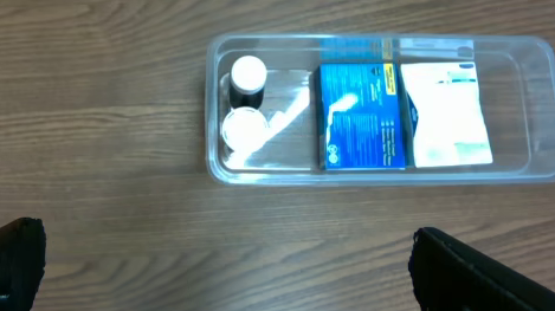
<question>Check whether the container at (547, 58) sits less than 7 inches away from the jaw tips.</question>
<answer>no</answer>
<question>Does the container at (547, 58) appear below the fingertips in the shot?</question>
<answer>no</answer>
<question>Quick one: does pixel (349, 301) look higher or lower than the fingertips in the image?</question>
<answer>lower</answer>
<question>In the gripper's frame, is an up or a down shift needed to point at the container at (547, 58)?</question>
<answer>down</answer>
